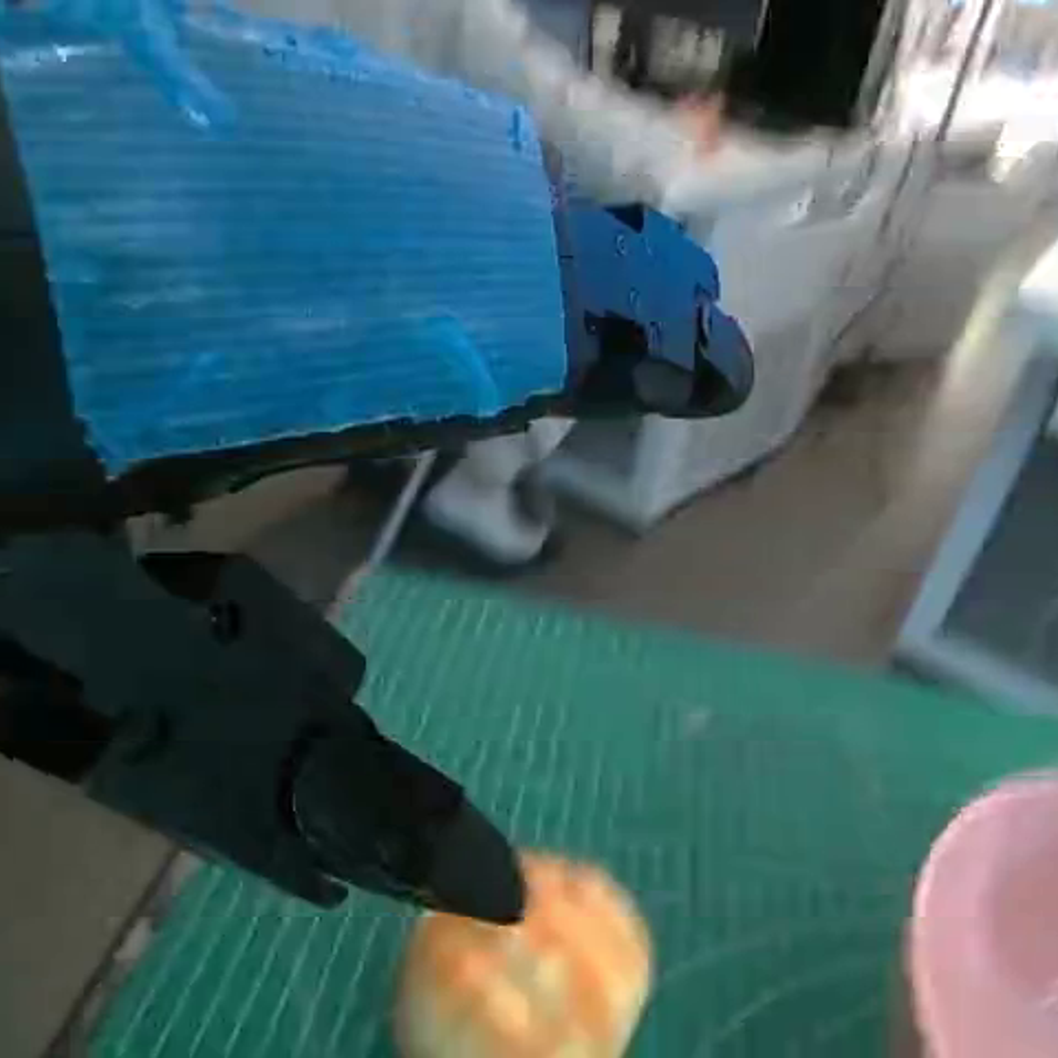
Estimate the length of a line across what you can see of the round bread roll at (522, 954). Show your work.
True span ≈ 6.8 cm
Edges: (406, 954), (651, 954)
Span in pixels = 651 − 406 = 245 px
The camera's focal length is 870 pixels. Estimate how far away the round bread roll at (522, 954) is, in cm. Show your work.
Depth = focal length × true span ÷ span in pixels = 870 × 6.8 ÷ 245 = 24.1 cm
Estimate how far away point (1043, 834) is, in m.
0.269
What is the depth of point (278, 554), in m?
1.282
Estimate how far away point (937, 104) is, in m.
1.677
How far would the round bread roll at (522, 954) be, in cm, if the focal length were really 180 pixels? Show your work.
Depth = focal length × true span ÷ span in pixels = 180 × 6.8 ÷ 245 = 5.0 cm
